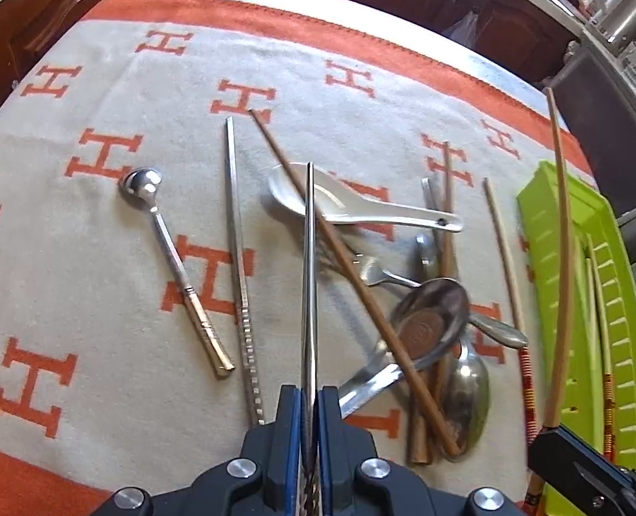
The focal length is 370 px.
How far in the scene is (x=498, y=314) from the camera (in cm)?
23.8

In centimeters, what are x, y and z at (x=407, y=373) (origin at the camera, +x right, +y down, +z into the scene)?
(4.7, 6.0, 18.1)

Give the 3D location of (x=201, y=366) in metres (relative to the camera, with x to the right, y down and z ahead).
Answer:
(-0.058, 0.052, 0.168)

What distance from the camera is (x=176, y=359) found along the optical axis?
6.55 inches

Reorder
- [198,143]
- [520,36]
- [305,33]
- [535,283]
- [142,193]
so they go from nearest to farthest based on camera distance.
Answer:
[142,193] → [198,143] → [535,283] → [305,33] → [520,36]

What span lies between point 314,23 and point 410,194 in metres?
0.241

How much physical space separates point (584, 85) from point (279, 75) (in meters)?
0.998

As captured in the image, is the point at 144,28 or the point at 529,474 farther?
the point at 144,28

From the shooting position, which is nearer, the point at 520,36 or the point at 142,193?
the point at 142,193

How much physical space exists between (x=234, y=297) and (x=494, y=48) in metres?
1.147

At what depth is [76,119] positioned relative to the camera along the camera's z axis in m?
0.212

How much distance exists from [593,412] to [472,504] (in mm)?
189

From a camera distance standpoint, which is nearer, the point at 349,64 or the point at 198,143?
the point at 198,143

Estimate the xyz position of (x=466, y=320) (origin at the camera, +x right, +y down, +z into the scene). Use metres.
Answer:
(0.082, 0.033, 0.188)

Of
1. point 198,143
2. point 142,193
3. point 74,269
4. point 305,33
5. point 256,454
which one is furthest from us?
point 305,33

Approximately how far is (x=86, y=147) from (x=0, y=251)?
8.9 cm

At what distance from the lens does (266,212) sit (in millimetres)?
219

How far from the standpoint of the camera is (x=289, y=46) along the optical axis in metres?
0.311

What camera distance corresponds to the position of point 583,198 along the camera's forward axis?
0.985ft

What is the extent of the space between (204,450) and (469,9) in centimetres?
115.8

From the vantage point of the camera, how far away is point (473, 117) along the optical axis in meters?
0.347

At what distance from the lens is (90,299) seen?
0.165 m

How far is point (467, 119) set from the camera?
1.120ft
